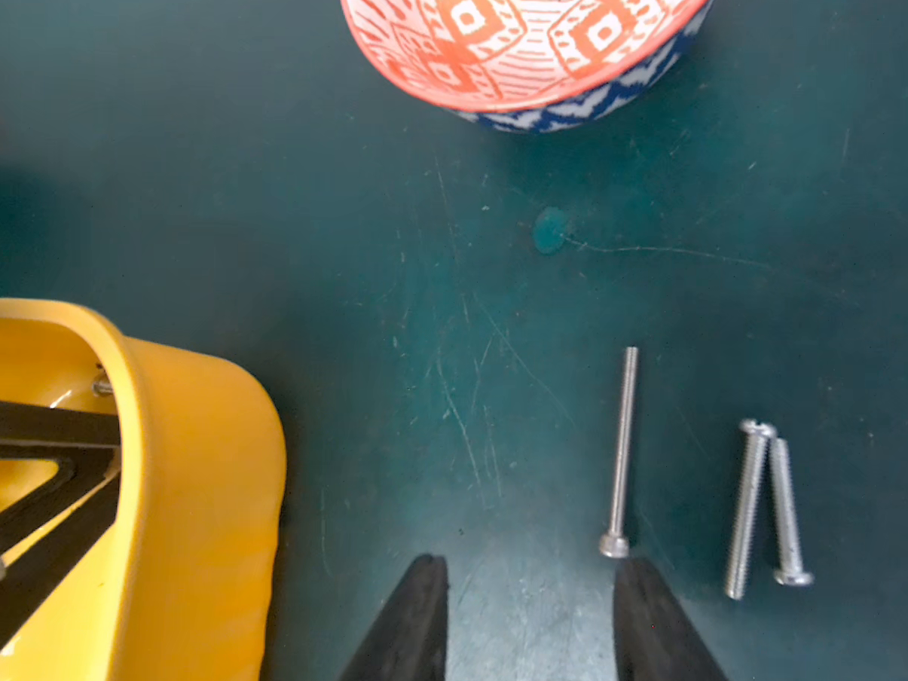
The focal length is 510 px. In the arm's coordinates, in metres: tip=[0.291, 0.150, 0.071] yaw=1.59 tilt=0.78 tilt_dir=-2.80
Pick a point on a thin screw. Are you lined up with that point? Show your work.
Thin screw: at (611, 544)
Where the gripper would land, going straight down: (579, 539)
Offset right in the image ≈ 0.010 m
Offset up in the image ≈ 0.000 m
Image right, in the arm's axes = (cos(yaw), sin(yaw)) = (cos(1.59), sin(1.59)) = (-0.019, 1.000)
Image up, in the arm's axes = (-sin(yaw), cos(yaw)) = (-1.000, -0.019)
Move = offset right × image right + offset up × image up = 0.010 × (-0.019, 1.000) + 0.000 × (-1.000, -0.019) = (0.000, 0.010) m
New position = tip + move = (0.291, 0.150) + (0.000, 0.010) = (0.291, 0.160) m
Distance to move = √(0.000² + 0.010²) = 0.010 m
Lined up (within 0.02 m)? 0.010 < 0.02, so yes
